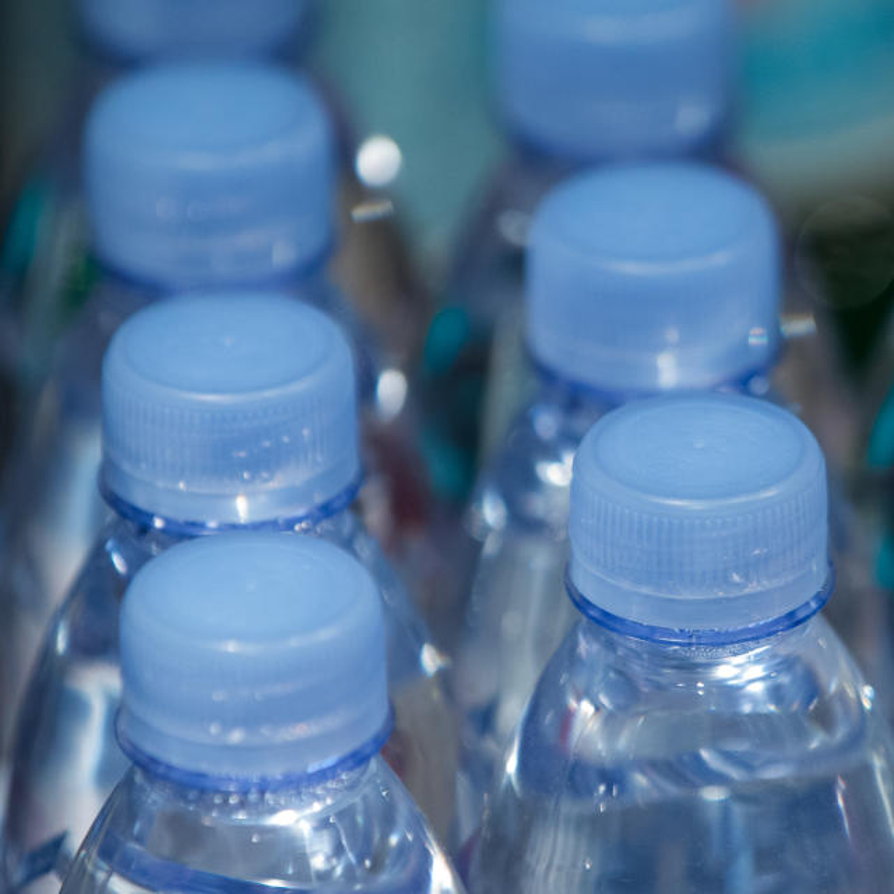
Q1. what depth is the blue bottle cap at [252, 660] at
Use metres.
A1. 0.36 m

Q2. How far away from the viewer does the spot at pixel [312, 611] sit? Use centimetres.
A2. 36 cm

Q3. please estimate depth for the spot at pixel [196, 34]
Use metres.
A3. 0.52 m

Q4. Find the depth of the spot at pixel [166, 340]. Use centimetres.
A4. 40 cm

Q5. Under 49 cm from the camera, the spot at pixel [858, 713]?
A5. yes

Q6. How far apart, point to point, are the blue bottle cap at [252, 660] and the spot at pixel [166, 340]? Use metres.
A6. 0.06 m

